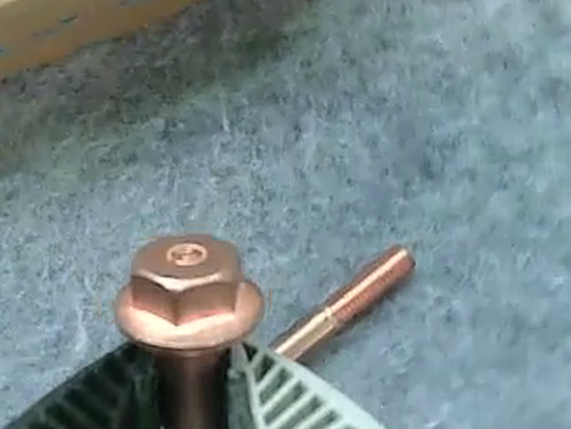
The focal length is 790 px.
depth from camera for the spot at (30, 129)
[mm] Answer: 234 mm
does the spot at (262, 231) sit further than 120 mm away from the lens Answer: yep
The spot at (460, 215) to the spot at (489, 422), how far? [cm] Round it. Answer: 6 cm
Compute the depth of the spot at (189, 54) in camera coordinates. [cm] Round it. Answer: 24 cm
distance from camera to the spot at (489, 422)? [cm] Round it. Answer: 23 cm
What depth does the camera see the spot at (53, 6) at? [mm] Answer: 198 mm
